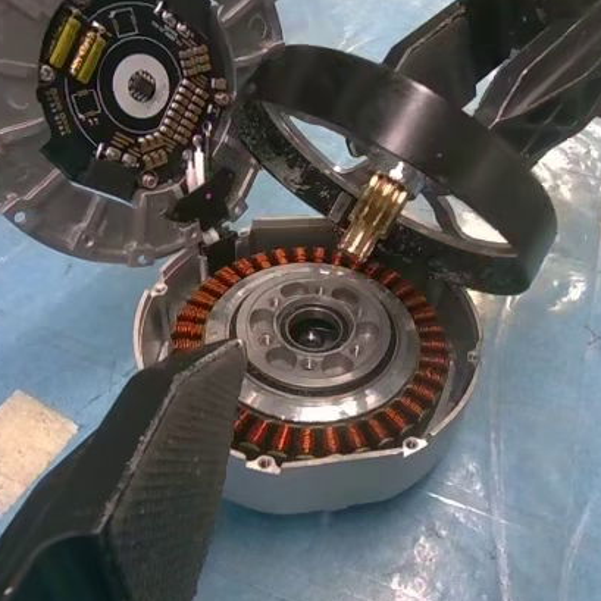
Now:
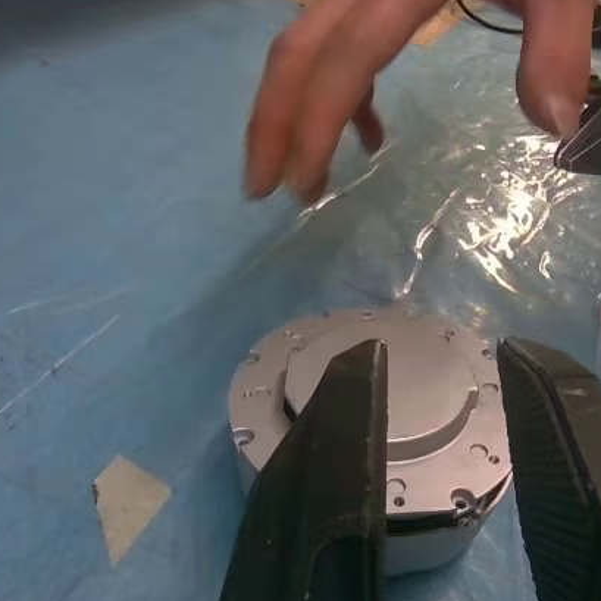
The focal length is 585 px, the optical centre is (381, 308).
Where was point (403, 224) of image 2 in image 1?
hidden
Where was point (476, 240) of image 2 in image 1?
hidden
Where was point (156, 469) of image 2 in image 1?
[61, 404]
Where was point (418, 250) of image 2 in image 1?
hidden
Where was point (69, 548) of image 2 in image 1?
out of view
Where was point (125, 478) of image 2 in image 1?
[23, 415]
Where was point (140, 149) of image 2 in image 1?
hidden
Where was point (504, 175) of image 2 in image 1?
hidden
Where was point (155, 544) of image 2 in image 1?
hidden
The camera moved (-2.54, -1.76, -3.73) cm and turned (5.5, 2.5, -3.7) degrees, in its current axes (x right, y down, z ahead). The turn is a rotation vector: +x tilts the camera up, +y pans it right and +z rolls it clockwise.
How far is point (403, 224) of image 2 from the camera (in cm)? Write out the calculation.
Match in image 1: hidden, so can't triangulate
Depth by eye ≈ 34.5 cm
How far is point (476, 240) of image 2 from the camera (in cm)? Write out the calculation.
Match in image 1: hidden, so can't triangulate
Depth by eye ≈ 34.9 cm
